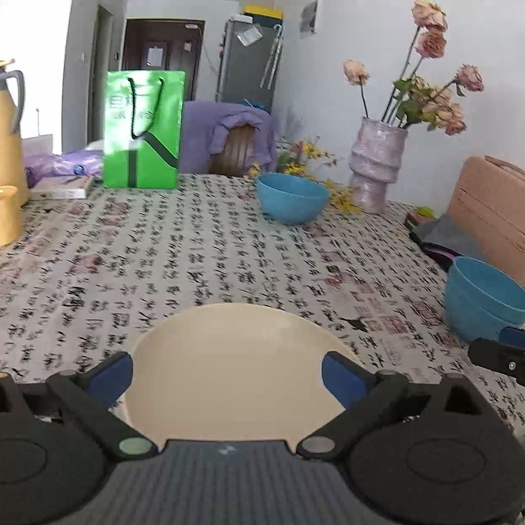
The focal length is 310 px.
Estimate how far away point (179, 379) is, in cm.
26.1
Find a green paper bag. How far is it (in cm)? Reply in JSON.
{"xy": [145, 102], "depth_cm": 57.6}
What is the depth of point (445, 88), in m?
0.52
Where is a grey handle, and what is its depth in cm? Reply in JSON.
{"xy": [16, 75], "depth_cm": 37.8}
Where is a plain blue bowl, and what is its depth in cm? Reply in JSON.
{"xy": [293, 200], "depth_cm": 53.4}
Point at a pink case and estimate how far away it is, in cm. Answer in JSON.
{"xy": [486, 217], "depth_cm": 53.1}
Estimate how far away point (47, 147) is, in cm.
63.3
